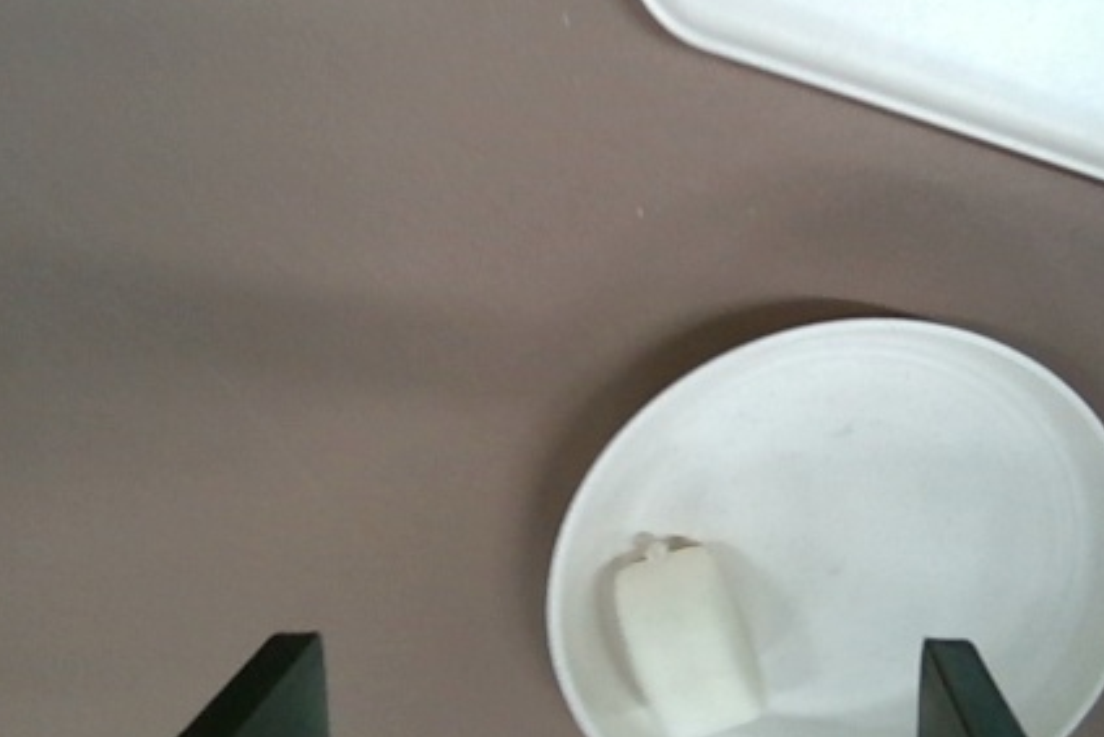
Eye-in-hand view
**The small pale cream bun at 691,639 — depth (millimetres)? Just the number.**
314

**Do you know how wide the small pale cream bun at 691,639 is (millimetres)? Just the number.**
37

**The small pale cream bun at 691,639 — real length (millimetres)? Just the number.**
62

